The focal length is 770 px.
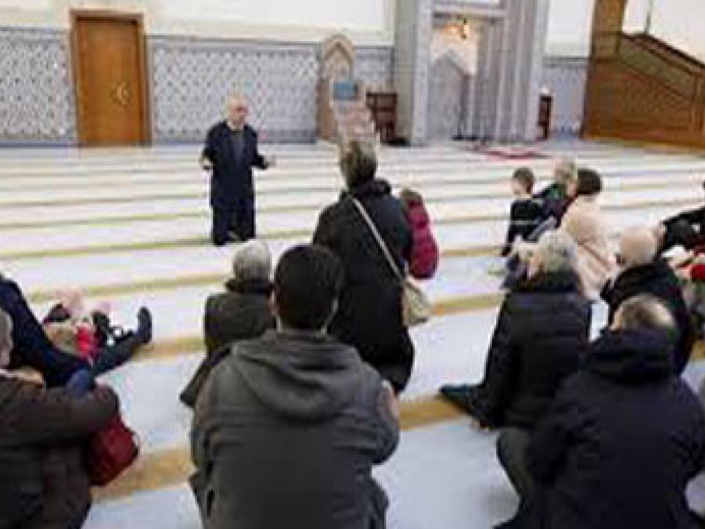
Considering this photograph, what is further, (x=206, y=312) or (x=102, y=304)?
(x=102, y=304)

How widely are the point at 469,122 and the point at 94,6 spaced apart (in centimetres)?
747

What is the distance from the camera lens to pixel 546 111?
15.5 meters

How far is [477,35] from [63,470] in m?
14.2

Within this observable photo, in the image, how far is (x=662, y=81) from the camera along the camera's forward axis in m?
14.6

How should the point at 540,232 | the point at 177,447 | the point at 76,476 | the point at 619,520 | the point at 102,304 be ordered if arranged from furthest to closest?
1. the point at 540,232
2. the point at 102,304
3. the point at 177,447
4. the point at 76,476
5. the point at 619,520

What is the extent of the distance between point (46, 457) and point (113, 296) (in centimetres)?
239

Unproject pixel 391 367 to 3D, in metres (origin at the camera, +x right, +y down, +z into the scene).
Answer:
(0.17, 0.44, 3.27)

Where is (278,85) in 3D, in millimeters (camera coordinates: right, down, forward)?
(-1246, -3023, 12931)

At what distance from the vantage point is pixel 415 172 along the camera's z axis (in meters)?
9.97

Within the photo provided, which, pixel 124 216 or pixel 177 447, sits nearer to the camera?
pixel 177 447

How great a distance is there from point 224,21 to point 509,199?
632 cm

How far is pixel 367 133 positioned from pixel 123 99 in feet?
12.7

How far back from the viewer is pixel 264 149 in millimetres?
12212

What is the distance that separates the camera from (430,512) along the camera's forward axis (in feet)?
7.88

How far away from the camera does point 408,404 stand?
3172mm

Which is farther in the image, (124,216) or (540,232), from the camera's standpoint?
(124,216)

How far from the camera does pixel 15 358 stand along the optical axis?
101 inches

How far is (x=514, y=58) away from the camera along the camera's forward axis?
47.5 feet

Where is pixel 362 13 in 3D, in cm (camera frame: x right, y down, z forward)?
(18, -433, 1329)

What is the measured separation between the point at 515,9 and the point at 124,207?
9805mm

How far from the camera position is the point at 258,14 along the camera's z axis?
488 inches

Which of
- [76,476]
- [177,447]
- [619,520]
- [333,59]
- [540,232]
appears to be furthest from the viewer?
[333,59]
